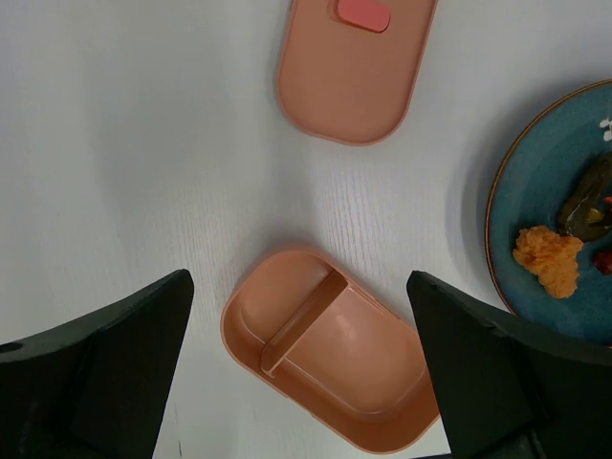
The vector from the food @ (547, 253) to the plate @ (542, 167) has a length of 7 centimetres.
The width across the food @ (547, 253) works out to 5 centimetres.
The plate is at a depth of 29 centimetres.
